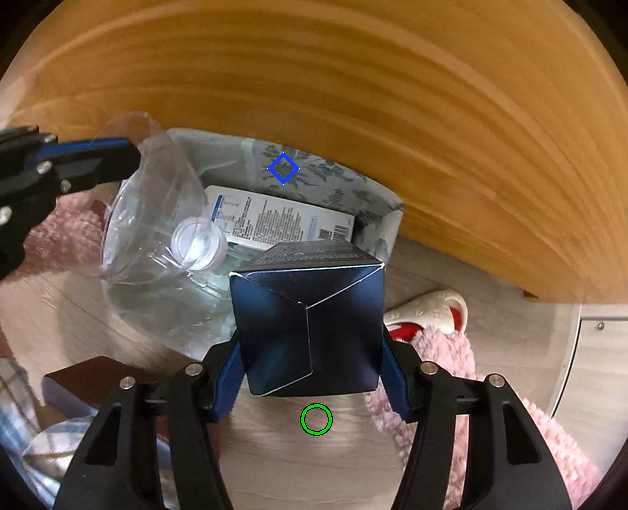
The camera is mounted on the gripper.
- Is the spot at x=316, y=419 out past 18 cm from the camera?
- yes
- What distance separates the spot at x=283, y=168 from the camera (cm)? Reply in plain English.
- Approximately 21.3 cm.
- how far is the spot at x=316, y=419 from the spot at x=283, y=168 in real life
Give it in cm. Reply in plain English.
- Roughly 39.1 cm.
